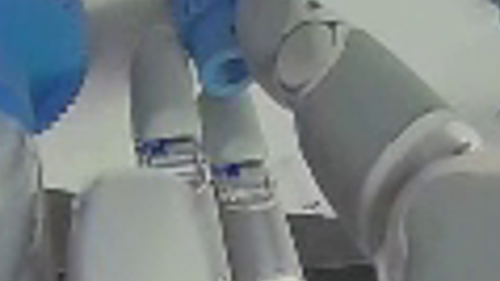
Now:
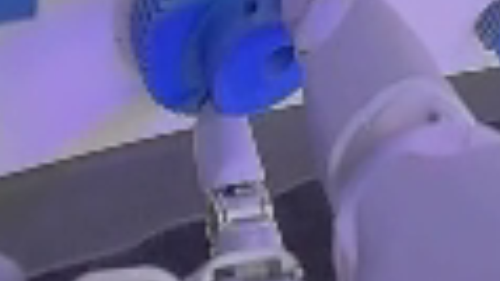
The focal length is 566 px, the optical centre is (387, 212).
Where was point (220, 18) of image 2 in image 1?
out of view
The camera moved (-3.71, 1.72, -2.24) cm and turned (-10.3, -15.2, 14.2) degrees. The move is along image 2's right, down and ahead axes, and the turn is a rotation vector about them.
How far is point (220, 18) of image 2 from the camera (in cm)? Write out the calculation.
Match in image 1: out of view, so can't triangulate
Depth by eye ≈ 11.6 cm
